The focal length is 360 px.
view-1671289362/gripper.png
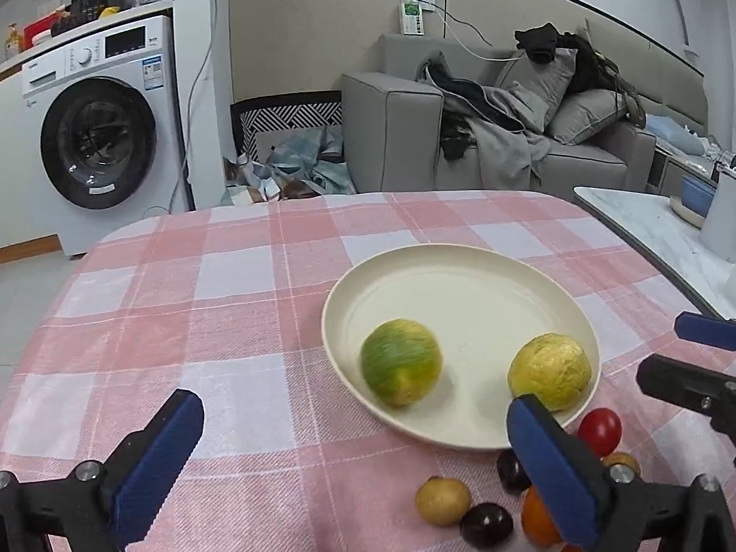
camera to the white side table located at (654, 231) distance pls approximately 64.4 cm
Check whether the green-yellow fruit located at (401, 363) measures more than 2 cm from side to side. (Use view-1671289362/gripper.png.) yes
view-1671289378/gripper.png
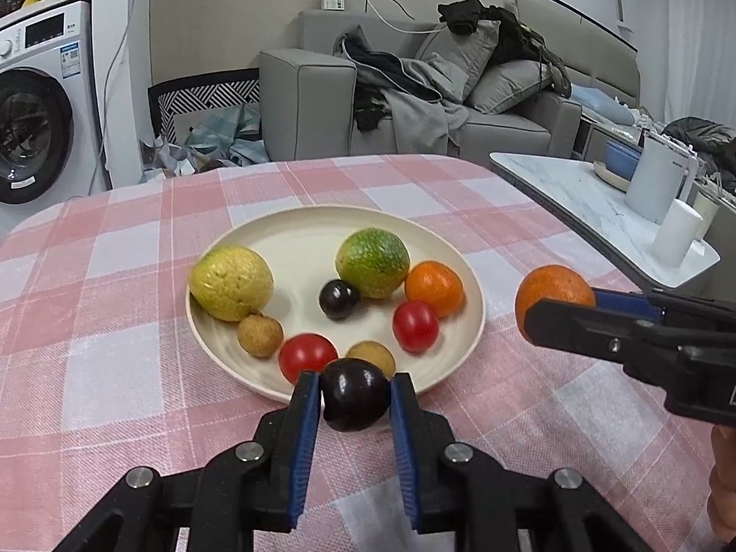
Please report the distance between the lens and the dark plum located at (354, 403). approximately 11.0 cm
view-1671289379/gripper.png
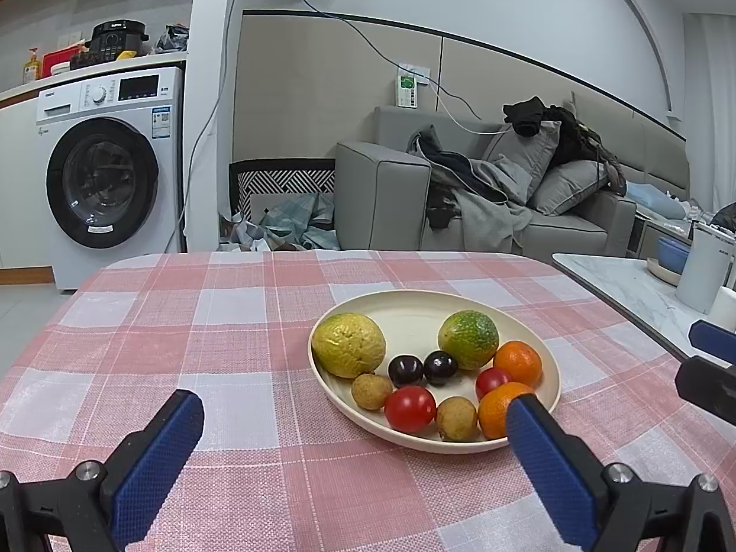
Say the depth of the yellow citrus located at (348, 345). approximately 23.9 cm
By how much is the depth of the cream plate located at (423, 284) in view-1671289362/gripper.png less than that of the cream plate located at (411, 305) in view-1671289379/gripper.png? 5.4 cm
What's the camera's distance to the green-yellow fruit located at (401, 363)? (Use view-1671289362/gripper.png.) approximately 18.1 cm
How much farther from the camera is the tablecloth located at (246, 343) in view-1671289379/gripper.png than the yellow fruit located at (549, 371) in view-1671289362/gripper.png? 12.2 cm
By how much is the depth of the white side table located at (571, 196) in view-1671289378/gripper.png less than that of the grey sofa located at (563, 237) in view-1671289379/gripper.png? 57.0 cm
